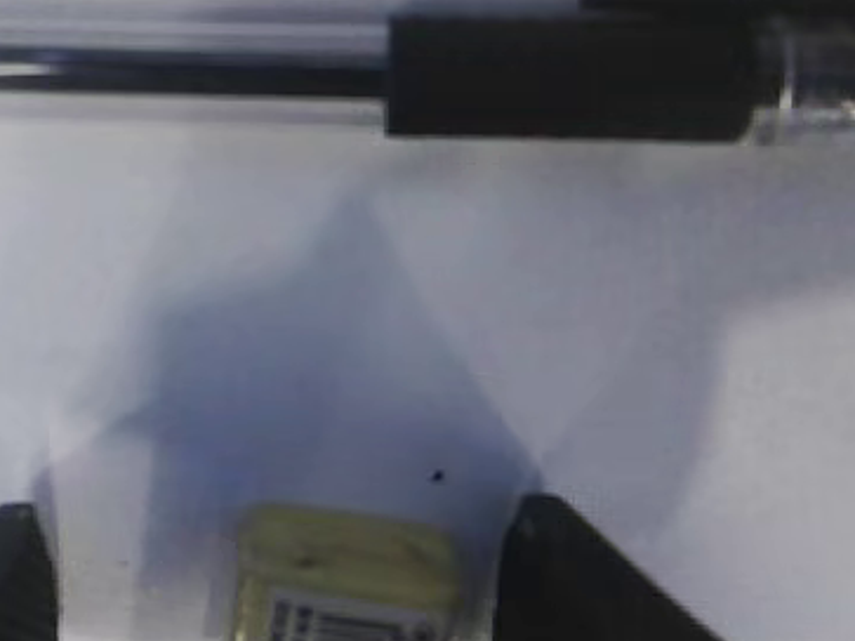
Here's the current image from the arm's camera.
What's the end-to-end length of the black grip at (472, 76) in mm? A rough figure will do.

30

How wide should I open the fingers to get around the black grip at (472, 76) in mm? A rough figure will do.

10

Estimate, in the real 3D scene, the distance from the black grip at (472, 76) to the pen at (677, 53). In mm, please. A rough figure will do.

17

